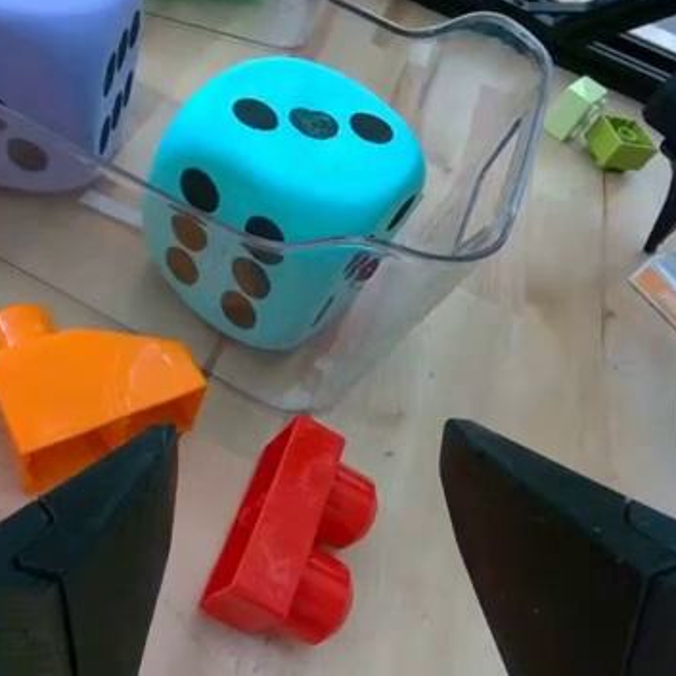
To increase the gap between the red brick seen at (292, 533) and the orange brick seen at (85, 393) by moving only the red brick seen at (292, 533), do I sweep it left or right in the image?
Right.
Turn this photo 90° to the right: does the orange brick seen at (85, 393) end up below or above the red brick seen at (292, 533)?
Above.
